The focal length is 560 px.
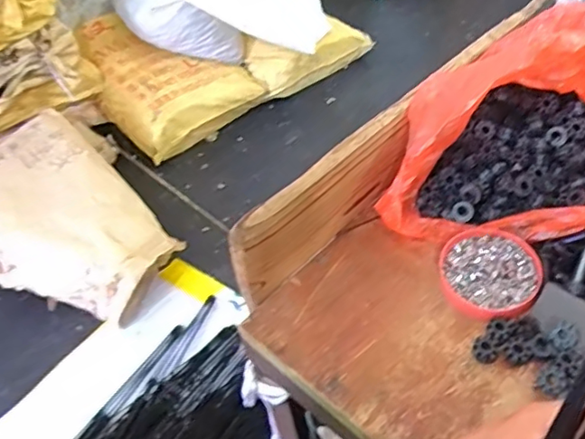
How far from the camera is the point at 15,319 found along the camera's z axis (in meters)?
1.499

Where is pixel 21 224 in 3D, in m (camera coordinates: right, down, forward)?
(-0.645, 0.003, 1.512)

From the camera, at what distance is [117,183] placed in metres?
1.568

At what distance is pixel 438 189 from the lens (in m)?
0.493

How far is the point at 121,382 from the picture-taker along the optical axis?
4.545ft

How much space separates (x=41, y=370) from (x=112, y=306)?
0.194 m

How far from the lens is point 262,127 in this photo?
1.931 metres

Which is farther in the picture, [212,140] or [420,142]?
[212,140]

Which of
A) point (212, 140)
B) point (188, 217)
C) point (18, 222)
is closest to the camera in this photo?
point (18, 222)

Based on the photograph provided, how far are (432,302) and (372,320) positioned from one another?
51 mm

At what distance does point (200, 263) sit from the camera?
1.625 metres

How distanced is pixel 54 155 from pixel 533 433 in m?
1.553

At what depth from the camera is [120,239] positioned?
1414 mm

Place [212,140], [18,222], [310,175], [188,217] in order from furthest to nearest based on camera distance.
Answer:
[212,140] → [188,217] → [18,222] → [310,175]

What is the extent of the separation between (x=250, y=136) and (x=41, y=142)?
601mm

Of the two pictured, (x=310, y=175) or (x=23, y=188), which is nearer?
(x=310, y=175)

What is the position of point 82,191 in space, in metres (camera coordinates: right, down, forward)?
(-0.524, -0.081, 1.553)

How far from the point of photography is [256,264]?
1.428 ft

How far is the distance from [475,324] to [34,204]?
4.478ft

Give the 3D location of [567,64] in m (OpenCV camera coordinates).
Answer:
(0.242, -0.136, 0.449)

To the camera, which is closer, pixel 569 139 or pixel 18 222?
pixel 569 139

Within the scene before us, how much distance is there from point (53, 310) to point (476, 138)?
123.0cm

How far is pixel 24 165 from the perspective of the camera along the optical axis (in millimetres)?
1581
